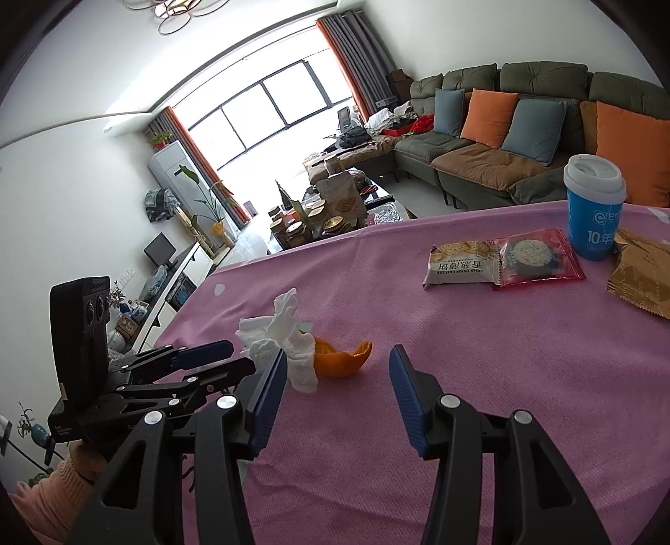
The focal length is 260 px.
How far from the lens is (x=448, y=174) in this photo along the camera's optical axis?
46.62 inches

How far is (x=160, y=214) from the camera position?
7.917 feet

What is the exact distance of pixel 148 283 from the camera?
1980 millimetres

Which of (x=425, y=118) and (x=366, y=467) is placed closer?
(x=366, y=467)

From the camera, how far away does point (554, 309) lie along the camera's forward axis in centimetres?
12.6

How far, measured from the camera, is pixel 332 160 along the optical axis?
1572 millimetres

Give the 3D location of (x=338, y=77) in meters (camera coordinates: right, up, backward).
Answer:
(0.014, 3.766, -3.429)

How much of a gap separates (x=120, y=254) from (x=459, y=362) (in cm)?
271.8

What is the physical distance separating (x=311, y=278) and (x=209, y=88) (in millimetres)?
4352

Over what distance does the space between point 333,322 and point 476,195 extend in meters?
1.142

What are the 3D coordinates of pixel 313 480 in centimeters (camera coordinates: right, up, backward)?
(-1.5, -11.6, -12.5)

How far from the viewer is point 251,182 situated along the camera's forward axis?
4269 mm

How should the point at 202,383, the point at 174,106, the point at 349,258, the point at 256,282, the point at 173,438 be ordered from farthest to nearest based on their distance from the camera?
1. the point at 174,106
2. the point at 256,282
3. the point at 349,258
4. the point at 202,383
5. the point at 173,438

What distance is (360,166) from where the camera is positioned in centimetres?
201.7

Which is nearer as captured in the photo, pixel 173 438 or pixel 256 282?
pixel 173 438

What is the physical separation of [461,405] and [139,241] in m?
2.969

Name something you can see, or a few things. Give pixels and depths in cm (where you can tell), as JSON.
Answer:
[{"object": "brown wrapper", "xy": [640, 272]}, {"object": "cracker packet", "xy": [458, 262], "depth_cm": 18.2}, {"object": "orange peel", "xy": [341, 357], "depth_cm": 15.9}, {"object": "white lid", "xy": [594, 179]}, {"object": "red snack packet", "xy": [535, 258], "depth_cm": 15.4}]

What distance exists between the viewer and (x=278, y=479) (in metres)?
0.132
